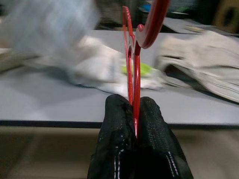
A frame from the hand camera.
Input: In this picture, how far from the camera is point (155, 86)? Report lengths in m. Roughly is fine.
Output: Relative to the camera, point (155, 86) sits at a depth of 0.35 m.
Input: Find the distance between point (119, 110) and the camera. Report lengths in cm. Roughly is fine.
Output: Measured from the camera, point (119, 110) is 7 cm away.
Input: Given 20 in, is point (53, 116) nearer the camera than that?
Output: Yes
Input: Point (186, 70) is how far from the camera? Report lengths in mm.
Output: Point (186, 70) lies at roughly 336 mm from the camera.
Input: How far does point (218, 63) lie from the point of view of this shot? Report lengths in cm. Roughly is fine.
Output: Point (218, 63) appears at a camera distance of 40 cm.
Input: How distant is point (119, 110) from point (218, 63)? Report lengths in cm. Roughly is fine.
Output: The distance of point (218, 63) from point (119, 110) is about 42 cm.
